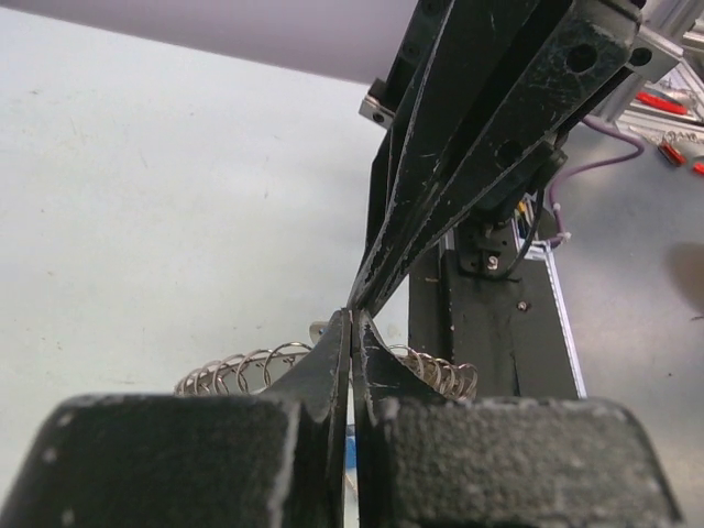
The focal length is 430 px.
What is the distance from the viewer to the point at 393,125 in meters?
0.181

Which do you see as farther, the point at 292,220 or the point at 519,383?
the point at 292,220

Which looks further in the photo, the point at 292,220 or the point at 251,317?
the point at 292,220

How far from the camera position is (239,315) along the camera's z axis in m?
0.383

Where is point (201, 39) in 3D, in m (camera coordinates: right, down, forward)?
(-0.242, -0.359, 0.669)

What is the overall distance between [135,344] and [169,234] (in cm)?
11.9

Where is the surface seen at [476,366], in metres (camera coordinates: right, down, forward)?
(0.111, 0.091, 0.393)

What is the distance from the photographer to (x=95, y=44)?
0.585 metres

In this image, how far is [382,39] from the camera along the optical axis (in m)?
0.658

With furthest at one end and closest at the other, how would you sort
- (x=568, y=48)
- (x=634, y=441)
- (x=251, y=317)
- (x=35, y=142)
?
(x=35, y=142) > (x=251, y=317) > (x=568, y=48) > (x=634, y=441)

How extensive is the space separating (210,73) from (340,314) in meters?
0.572

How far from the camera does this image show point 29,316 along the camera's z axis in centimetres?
34.7

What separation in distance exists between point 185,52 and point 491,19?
61.8 cm

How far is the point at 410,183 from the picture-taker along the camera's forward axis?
0.149m

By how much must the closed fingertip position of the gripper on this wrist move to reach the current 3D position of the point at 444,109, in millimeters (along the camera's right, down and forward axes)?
(31, -69, -10)

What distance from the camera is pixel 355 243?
458 mm

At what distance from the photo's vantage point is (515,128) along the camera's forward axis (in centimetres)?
13.6

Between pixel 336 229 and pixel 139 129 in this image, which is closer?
pixel 336 229

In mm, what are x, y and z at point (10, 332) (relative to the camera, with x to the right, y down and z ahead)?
(-274, 52, 337)

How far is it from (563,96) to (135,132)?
1.641ft

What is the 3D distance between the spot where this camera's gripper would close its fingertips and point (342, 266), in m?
0.288

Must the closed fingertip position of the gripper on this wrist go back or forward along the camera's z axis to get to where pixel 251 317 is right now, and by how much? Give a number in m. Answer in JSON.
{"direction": "forward", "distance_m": 0.235}

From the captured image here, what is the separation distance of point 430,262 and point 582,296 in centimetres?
17.0

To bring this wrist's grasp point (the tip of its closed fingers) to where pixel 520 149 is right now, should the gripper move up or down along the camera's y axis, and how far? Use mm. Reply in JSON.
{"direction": "up", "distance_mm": 56}

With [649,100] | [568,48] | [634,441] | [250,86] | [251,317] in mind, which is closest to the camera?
[634,441]

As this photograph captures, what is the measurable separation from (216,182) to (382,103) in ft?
1.069

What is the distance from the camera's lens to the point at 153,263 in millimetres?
398
